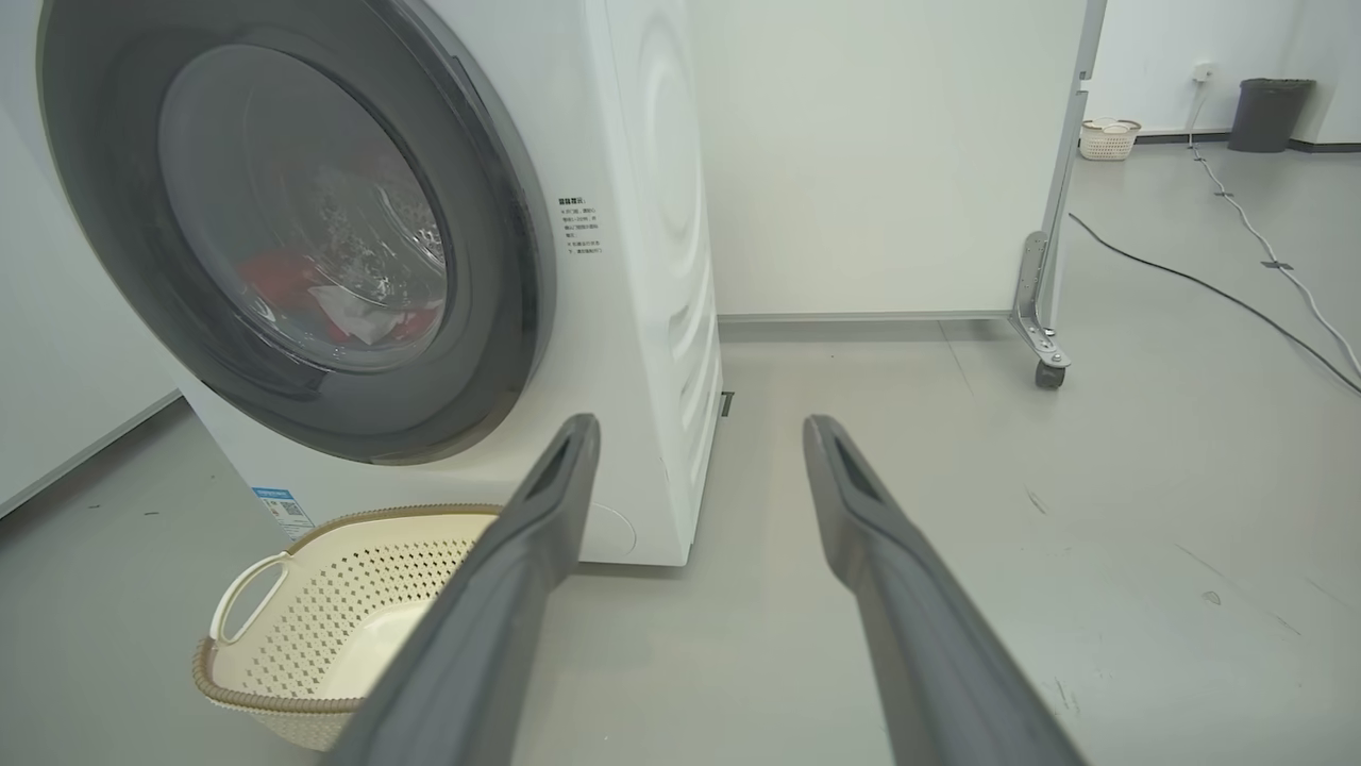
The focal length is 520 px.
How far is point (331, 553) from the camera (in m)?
0.573
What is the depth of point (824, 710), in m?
0.459
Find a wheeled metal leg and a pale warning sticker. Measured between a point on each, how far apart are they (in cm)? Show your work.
Wheeled metal leg: pixel (1023, 317), depth ≈ 90.1 cm
Pale warning sticker: pixel (276, 498), depth ≈ 66.2 cm
Gap in the image plane ≈ 115.7 cm
Depth gap = 90.1 - 66.2 = 23.9 cm
Distance = √(gap in the image plane² + depth gap²) = √(115.7² + 23.9²) = 118.1 cm
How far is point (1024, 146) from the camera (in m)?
0.754
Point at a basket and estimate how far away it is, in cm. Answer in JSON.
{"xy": [290, 671], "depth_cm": 51.7}
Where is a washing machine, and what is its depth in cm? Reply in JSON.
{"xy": [385, 179], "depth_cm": 42.8}
